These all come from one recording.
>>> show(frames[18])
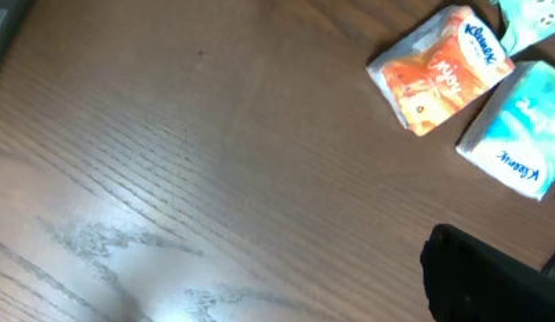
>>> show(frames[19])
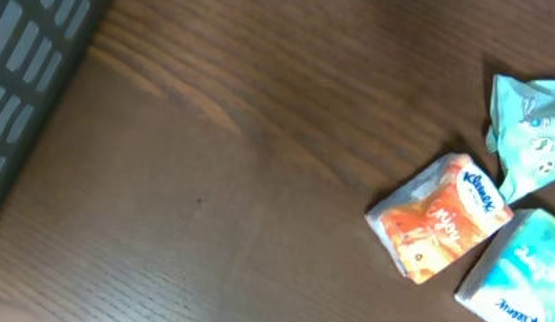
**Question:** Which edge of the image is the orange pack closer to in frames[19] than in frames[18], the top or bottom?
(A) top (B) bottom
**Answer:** B

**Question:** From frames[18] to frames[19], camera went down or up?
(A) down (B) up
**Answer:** B

